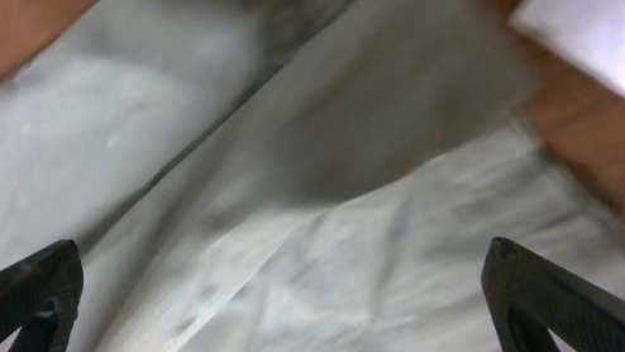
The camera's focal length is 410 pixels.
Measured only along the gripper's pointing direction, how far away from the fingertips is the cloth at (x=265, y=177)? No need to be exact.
6 cm
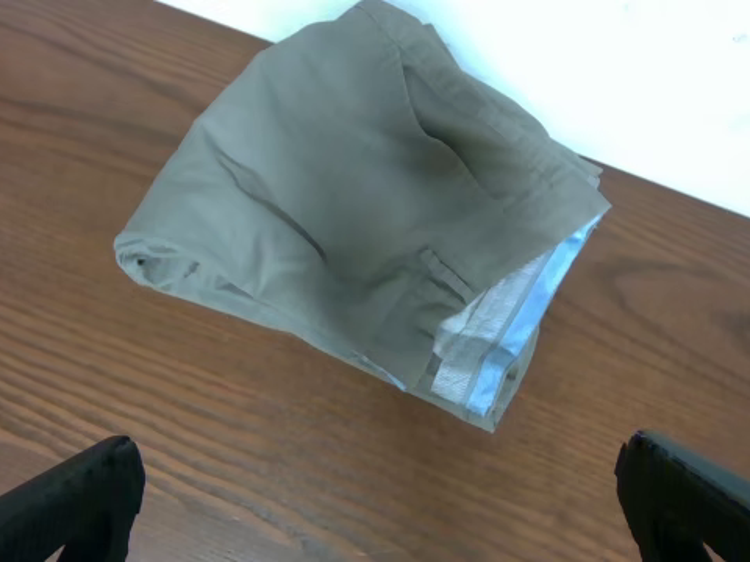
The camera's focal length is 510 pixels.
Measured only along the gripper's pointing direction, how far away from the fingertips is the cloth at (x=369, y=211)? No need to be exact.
27 cm
